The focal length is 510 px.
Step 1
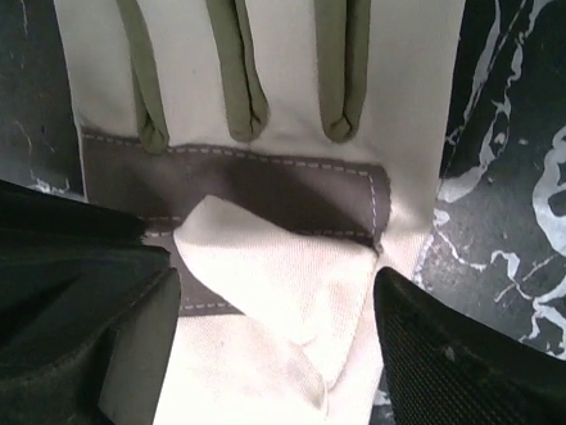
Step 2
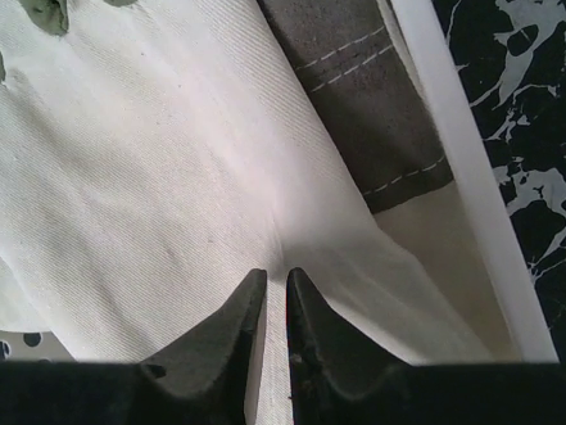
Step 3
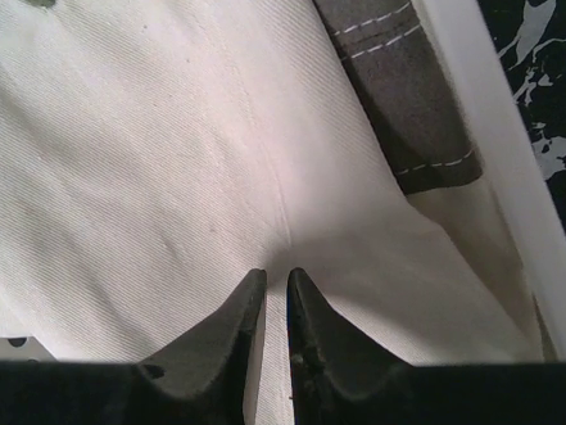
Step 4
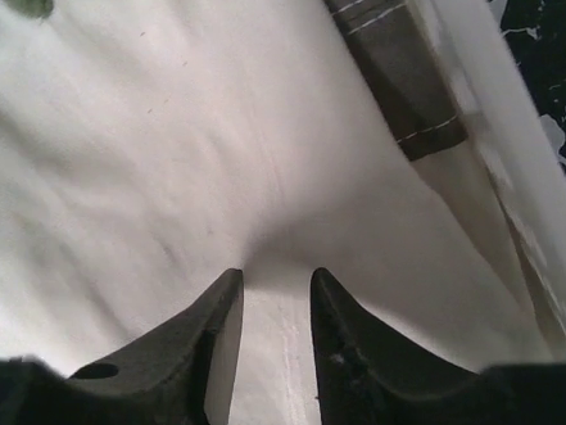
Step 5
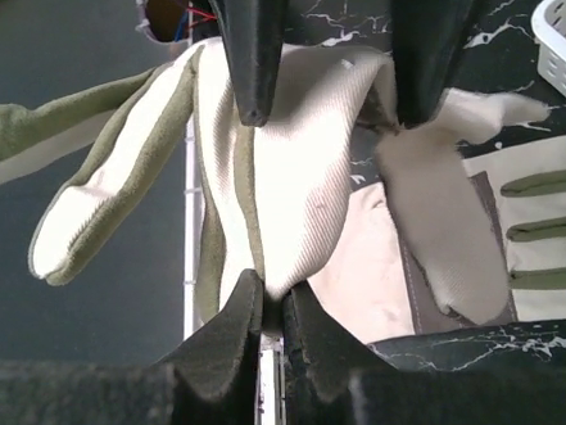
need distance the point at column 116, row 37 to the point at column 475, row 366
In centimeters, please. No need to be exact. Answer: Roughly 51 cm.
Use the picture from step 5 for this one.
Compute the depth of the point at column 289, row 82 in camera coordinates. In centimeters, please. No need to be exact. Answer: Around 13 cm.
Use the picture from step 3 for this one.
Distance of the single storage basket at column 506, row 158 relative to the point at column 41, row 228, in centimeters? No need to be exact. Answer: Close to 13 cm.
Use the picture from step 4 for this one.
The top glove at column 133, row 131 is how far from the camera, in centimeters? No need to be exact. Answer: The top glove at column 133, row 131 sits about 14 cm away.
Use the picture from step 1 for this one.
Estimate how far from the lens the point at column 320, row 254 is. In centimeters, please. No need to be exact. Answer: 17 cm or so.
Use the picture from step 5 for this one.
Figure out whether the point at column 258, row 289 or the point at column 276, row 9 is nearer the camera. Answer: The point at column 276, row 9, I think.
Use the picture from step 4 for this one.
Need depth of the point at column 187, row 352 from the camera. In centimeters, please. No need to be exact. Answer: I'd estimate 8 cm.
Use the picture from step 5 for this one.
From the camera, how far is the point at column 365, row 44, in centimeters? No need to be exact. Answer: Approximately 47 cm.
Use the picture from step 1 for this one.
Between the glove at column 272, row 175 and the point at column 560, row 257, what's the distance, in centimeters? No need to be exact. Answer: The distance is about 11 cm.
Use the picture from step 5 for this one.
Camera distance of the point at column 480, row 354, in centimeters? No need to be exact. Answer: I'd estimate 38 cm.
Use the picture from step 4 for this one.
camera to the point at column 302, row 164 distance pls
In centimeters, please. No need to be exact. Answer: I'd estimate 13 cm.
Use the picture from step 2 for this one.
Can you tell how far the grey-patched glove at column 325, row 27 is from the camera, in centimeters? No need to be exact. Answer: Somewhere near 12 cm.
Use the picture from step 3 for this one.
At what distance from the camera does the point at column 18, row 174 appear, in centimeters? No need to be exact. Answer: It's 14 cm away.
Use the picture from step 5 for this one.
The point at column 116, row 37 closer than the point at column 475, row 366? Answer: no
